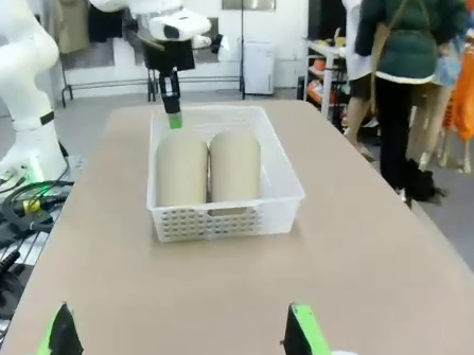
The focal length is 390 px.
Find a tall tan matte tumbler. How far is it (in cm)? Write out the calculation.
Pixel: (181, 152)
Endpoints: (157, 167), (207, 167)
Size in the image = 207 − 157 = 50 px
True size ≈ 7.4 cm
Depth = focal length × true size ÷ size in the image = 390 × 7.4 ÷ 50 = 57.7 cm
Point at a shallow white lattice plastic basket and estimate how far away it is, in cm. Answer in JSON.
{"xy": [270, 213], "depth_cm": 51.3}
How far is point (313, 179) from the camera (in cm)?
68.5
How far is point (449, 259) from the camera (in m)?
0.47
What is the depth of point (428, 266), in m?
0.46
